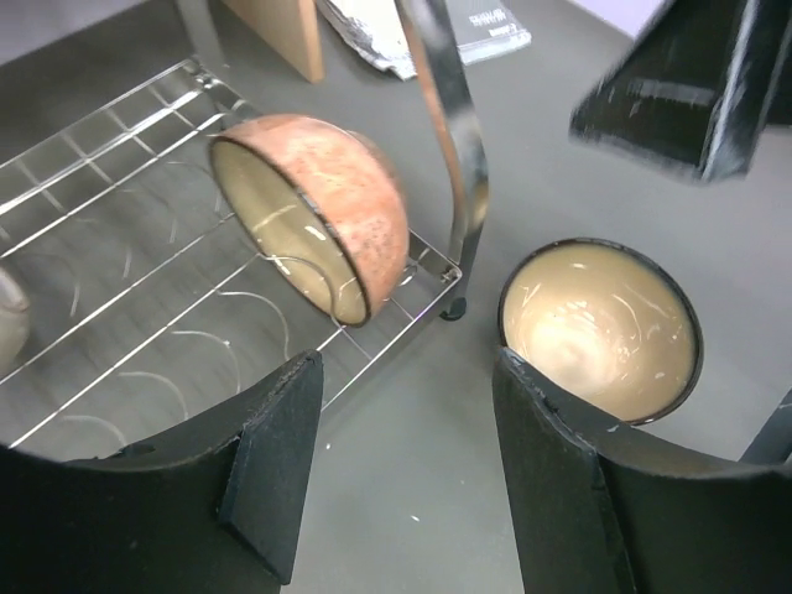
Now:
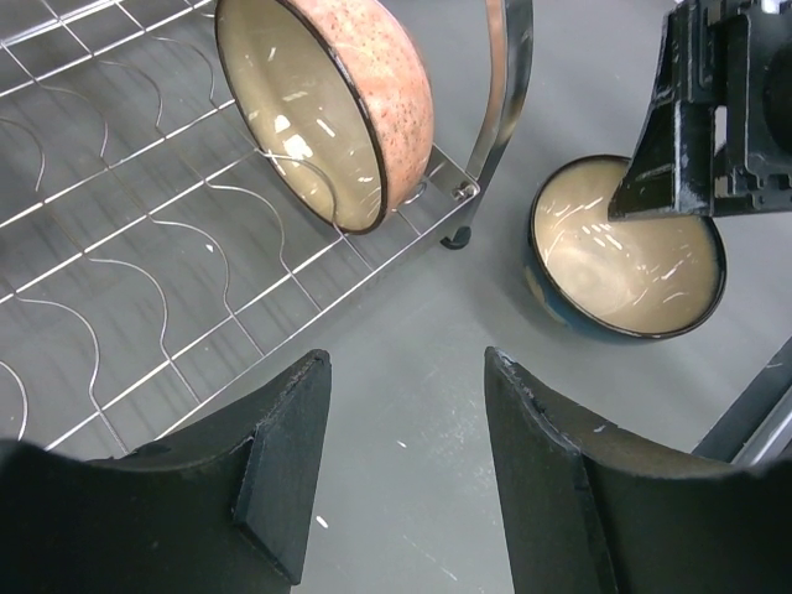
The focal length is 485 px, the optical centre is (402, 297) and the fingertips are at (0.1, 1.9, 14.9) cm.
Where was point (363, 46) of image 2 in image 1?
[329, 182]
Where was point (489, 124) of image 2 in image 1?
[459, 217]
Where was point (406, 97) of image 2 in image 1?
[374, 216]
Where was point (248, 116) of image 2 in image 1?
[249, 228]
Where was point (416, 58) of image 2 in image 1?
[383, 177]
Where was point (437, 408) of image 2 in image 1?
[447, 480]
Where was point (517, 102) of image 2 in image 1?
[482, 189]
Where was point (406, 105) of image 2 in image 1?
[375, 223]
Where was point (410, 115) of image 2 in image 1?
[379, 230]
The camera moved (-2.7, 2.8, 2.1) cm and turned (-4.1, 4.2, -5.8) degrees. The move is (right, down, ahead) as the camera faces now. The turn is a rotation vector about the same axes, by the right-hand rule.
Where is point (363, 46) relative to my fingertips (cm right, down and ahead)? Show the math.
Same point in image 1: (329, 182)
Lens distortion: small
Corrected for the turn = (329, 182) rotated by (4.1, -4.2, 5.8) degrees = (305, 134)
Disparity in y = 134 - 46 = 88 px
Pixels from centre = 134 - 297 = -163 px
Depth = (focal length × move down - pixels from centre × move ahead) / disparity = (485 × 2.8 - (-163) × 2.1) / 88 = (1358 - (-342.3)) / 88 = 1700.3 / 88 = 19.3 cm
Right of the camera = (x - centre x) × depth / focal length = (363 - 402) × 19.3 / 485 = -1.6 cm
Down from the camera = (y - centre y) × depth / focal length = (46 - 297) × 19.3 / 485 = -10.0 cm
Offset = (right, down, depth) - fingertips = (-1.6, -10.0, 19.3) - (0.1, 1.9, 14.9) = (-1.7, -11.9, 4.4) cm
Between the fingers? no
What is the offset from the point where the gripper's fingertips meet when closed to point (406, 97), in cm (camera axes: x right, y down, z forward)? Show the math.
Same point in image 1: (374, 216)
Lens distortion: small
Corrected for the turn = (374, 216) rotated by (4.1, -4.2, 5.8) degrees = (348, 175)
Disparity in y = 175 - 97 = 78 px
Pixels from centre = 175 - 297 = -122 px
Depth = (focal length × move down - pixels from centre × move ahead) / disparity = (485 × 2.8 - (-122) × 2.1) / 78 = (1358 - (-256.2)) / 78 = 1614.2 / 78 = 20.7 cm
Right of the camera = (x - centre x) × depth / focal length = (406 - 402) × 20.7 / 485 = 0.2 cm
Down from the camera = (y - centre y) × depth / focal length = (97 - 297) × 20.7 / 485 = -8.5 cm
Offset = (right, down, depth) - fingertips = (0.2, -8.5, 20.7) - (0.1, 1.9, 14.9) = (0.1, -10.4, 5.8) cm
Between the fingers? no
